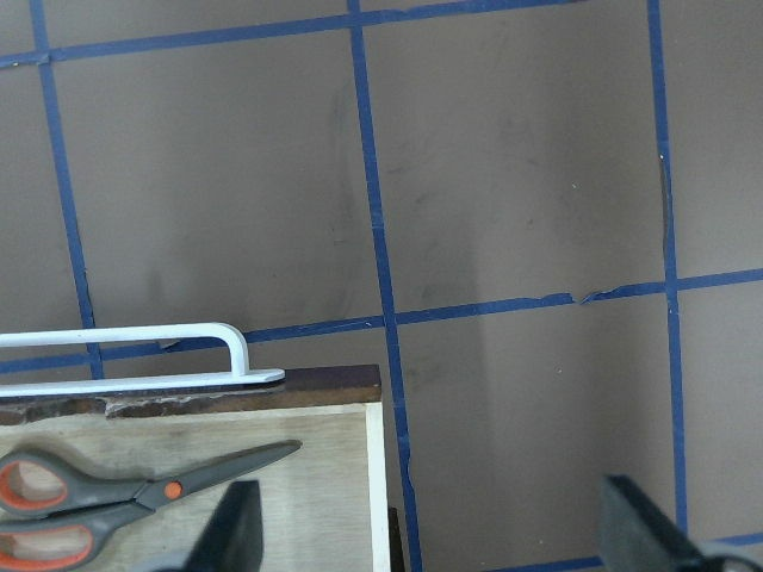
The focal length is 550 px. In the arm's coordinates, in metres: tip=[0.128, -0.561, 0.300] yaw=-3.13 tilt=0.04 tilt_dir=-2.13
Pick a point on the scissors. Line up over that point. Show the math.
Scissors: pixel (75, 509)
Where the gripper would land: (392, 333)
Error right in the image ≈ -0.194 m
Error up in the image ≈ -0.081 m
Image right, in the arm's axes = (cos(yaw), sin(yaw)) = (cos(-3.13), sin(-3.13)) = (-1.000, -0.012)
Image up, in the arm's axes = (-sin(yaw), cos(yaw)) = (0.012, -1.000)
Move = error right × image right + error up × image up = -0.194 × (-1.000, -0.012) + (-0.081) × (0.012, -1.000) = (0.193, 0.083) m
Target = tip + move = (0.128, -0.561) + (0.193, 0.083) = (0.321, -0.478) m
Distance to move = √(0.193² + 0.083²) = 0.210 m
Lined up before the move (within 0.02 m)? 0.210 ≥ 0.02, so no
